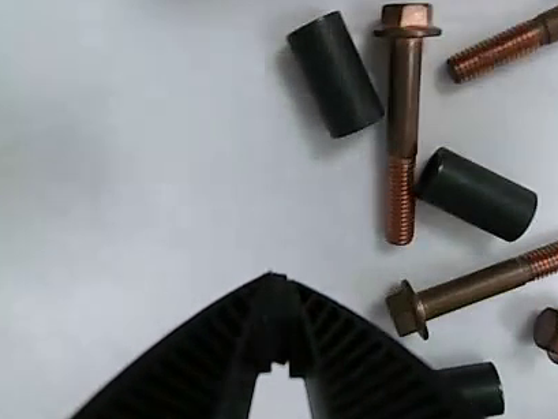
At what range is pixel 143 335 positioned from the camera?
221mm

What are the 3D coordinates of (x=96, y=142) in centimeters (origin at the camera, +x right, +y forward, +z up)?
(-6.0, 20.6, 2.2)

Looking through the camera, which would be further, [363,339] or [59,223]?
[59,223]

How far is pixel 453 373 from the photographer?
0.207 meters

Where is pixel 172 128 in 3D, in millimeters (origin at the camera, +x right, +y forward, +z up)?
(-35, 204, 26)

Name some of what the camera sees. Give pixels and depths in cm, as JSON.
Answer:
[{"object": "white table", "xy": [48, 83], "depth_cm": 20.3}]

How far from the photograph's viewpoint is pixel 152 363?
0.346ft

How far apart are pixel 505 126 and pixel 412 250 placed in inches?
2.00

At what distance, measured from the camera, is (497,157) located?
0.650ft

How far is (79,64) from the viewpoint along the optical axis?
201mm

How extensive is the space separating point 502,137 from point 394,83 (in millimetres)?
42

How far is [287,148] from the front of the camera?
0.664 ft

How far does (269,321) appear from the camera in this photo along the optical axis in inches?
4.71

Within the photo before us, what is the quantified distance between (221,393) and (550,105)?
149 millimetres

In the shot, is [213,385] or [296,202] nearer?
[213,385]

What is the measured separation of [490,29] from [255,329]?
129mm

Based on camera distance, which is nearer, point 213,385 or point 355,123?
point 213,385

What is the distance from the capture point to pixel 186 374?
4.04 inches
